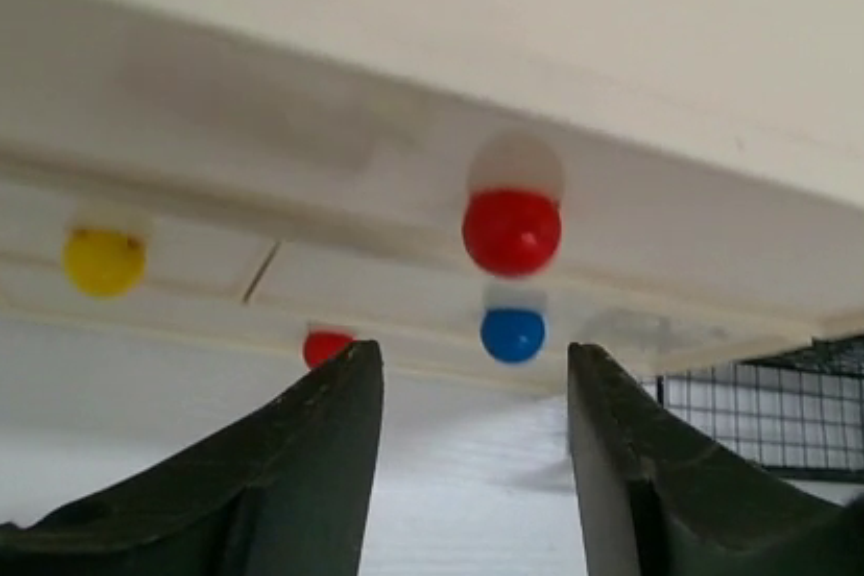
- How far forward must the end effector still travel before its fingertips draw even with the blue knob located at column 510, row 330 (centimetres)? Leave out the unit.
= 5.4
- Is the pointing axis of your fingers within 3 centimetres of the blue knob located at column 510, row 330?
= No.
